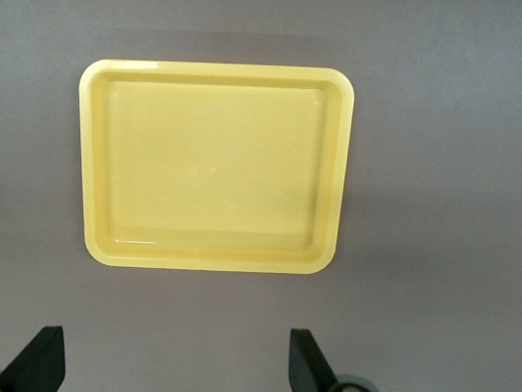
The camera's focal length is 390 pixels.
(1) I need to line up with the tray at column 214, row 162. How far sideways, in m?
Solution: Right 0.025 meters
(2) In its own camera frame, must the tool tip rise or drop to point straight at the tray?
Solution: Up
(3) Along the approach direction, how far must the gripper still advance to reach the tray, in m?
Solution: 0.356 meters
